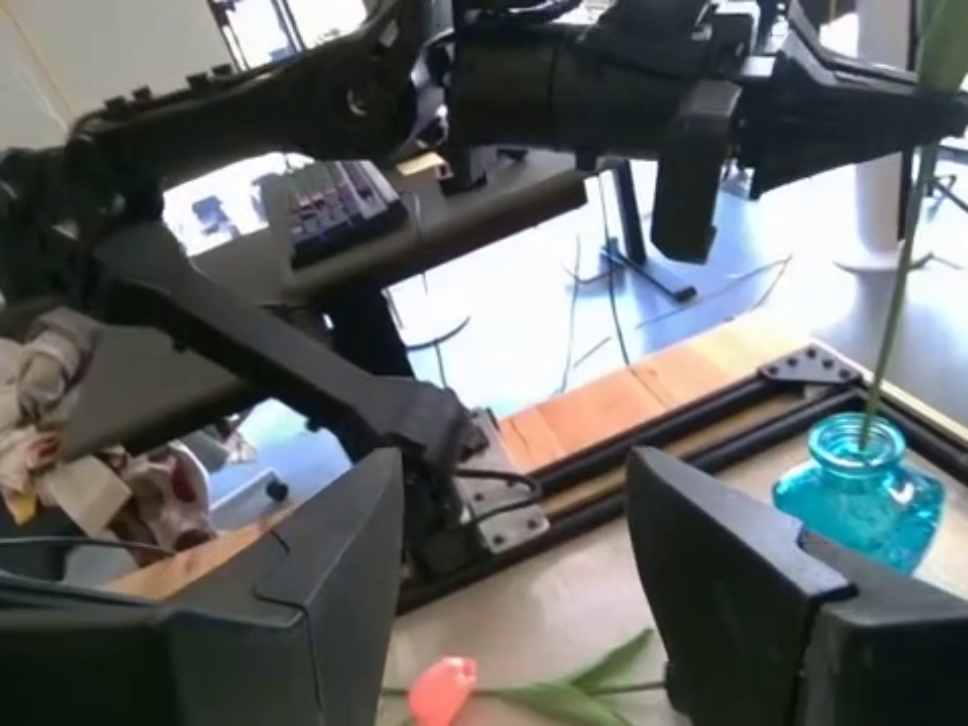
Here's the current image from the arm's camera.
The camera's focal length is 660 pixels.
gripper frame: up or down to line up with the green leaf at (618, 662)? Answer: Down
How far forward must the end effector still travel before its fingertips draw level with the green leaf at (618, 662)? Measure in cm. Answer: Approximately 23.3cm
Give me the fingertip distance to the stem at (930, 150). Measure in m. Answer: Approximately 0.241m
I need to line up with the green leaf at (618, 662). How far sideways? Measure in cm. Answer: Right by 8.7cm
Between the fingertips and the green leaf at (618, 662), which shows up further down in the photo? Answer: The green leaf at (618, 662)
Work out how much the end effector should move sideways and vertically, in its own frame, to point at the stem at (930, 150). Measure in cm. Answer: Right by 16.8cm and up by 4.4cm
